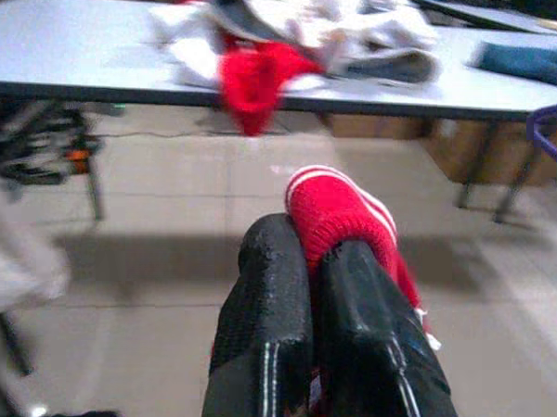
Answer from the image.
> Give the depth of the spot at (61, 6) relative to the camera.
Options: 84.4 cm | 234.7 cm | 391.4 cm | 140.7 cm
84.4 cm
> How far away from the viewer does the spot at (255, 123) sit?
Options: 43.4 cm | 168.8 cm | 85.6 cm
43.4 cm
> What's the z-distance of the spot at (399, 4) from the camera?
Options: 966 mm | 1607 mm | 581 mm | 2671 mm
581 mm
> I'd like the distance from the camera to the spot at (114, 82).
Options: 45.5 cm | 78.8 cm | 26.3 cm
45.5 cm
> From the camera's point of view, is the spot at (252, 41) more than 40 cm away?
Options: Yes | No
Yes
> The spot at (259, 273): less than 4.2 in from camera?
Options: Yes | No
Yes
